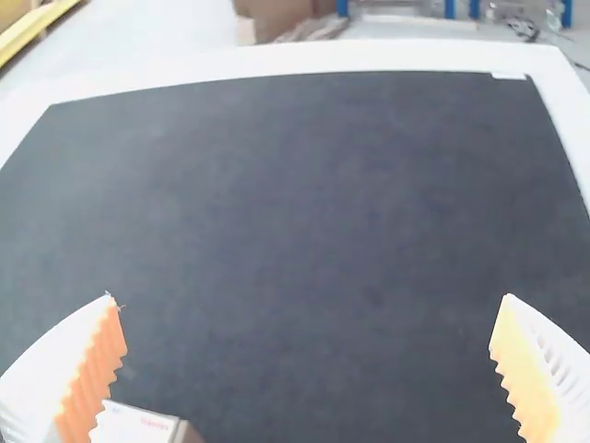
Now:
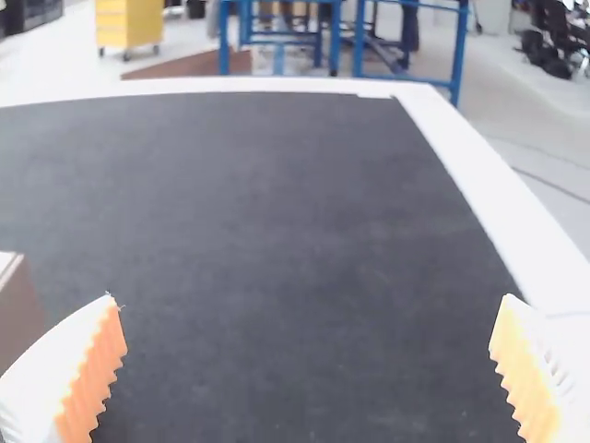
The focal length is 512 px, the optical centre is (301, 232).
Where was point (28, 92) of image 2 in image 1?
[132, 69]
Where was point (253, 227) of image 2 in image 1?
[400, 300]
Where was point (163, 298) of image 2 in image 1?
[317, 398]
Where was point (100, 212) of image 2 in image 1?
[241, 276]
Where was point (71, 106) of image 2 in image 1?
[186, 95]
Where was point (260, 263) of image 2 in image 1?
[407, 351]
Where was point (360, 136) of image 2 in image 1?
[500, 147]
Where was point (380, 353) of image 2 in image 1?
out of view
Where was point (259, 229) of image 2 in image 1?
[406, 302]
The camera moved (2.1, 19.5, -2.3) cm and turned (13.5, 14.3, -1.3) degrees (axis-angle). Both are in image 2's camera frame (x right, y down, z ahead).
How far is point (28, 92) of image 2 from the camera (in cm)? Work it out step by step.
Match in image 1: (132, 69)
Lens distortion: too large to triangulate
Depth by eye ≈ 102.1 cm
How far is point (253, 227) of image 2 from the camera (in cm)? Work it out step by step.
Match in image 1: (400, 300)
Lens distortion: small
Without the rotation = (400, 300) rotated by (-13.5, -14.3, 1.3) degrees = (269, 428)
Parallax in y = 428 − 227 = 201 px
Pixels from centre = 428 − 232 = 196 px
Depth = (focal length × move down − pixels from centre × move ahead) ÷ parallax = (512 × 19.5 − 196 × (-2.3)) ÷ 201 = (9984 − (-450.8)) ÷ 201 = 10434.8 ÷ 201 = 51.9 cm
